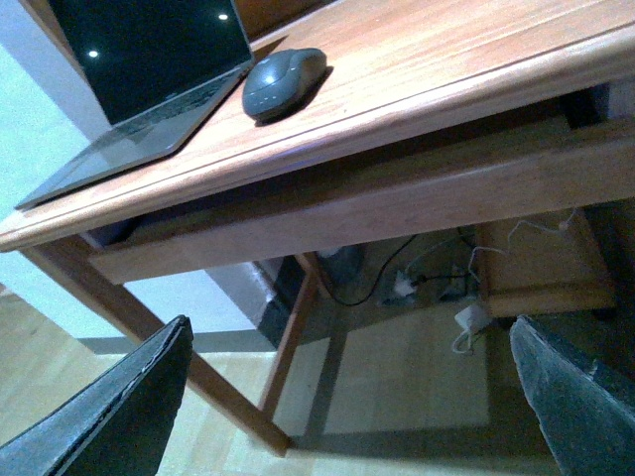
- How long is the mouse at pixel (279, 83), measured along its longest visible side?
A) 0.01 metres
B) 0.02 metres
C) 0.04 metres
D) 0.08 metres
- D)
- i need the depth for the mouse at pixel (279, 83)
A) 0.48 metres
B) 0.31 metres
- B)
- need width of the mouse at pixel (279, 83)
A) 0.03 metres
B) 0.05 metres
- B)
